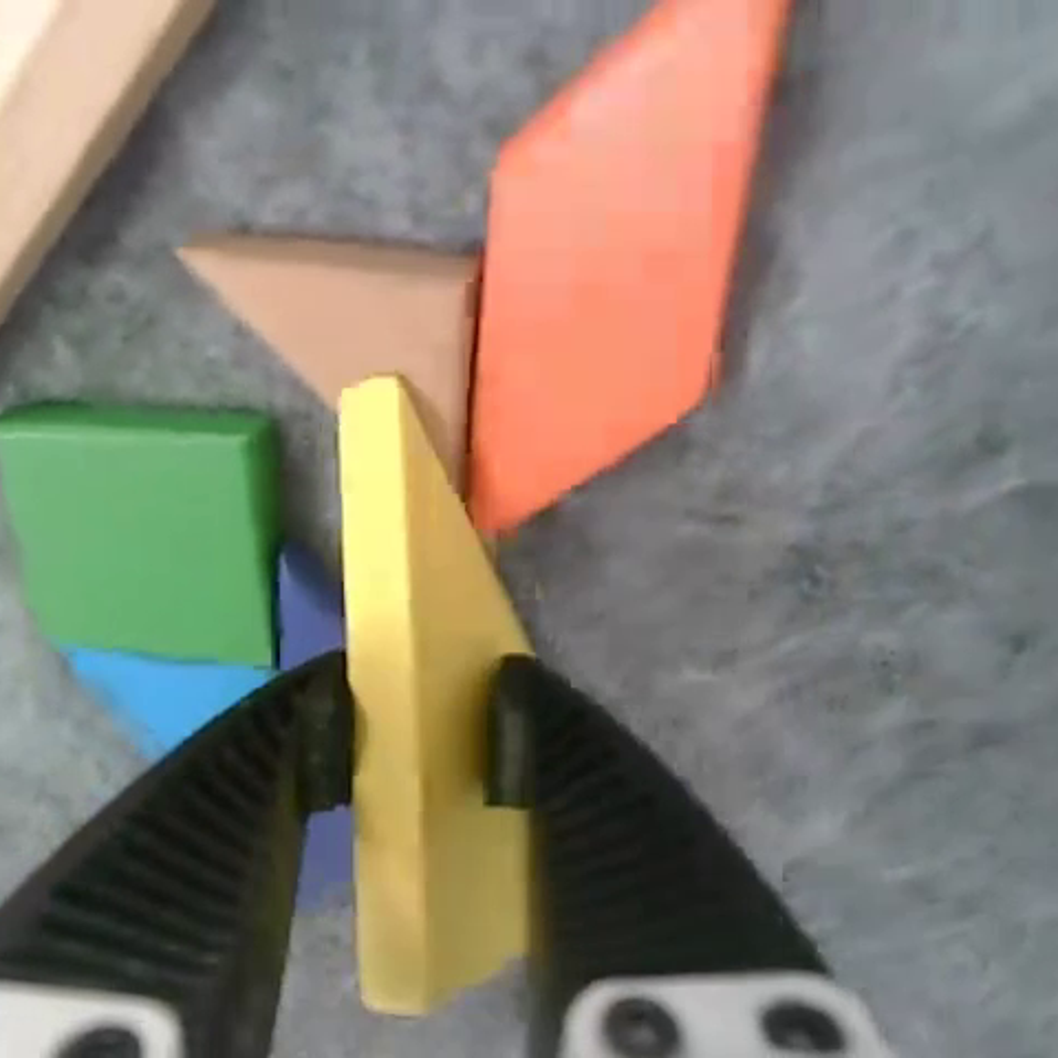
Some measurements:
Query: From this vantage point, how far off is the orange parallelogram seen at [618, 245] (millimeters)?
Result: The range from the camera to the orange parallelogram seen at [618, 245] is 113 mm.
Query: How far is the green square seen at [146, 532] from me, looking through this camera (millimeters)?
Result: The green square seen at [146, 532] has a depth from the camera of 140 mm.
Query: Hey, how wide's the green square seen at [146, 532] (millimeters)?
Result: The physical width of the green square seen at [146, 532] comes out to 38 mm.
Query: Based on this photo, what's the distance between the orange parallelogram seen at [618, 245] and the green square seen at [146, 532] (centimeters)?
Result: Straight-line distance, the orange parallelogram seen at [618, 245] to the green square seen at [146, 532]: 7.4 cm.
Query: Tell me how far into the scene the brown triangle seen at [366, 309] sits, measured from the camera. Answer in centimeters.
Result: Relative to the camera, the brown triangle seen at [366, 309] sits at a depth of 12.1 cm.
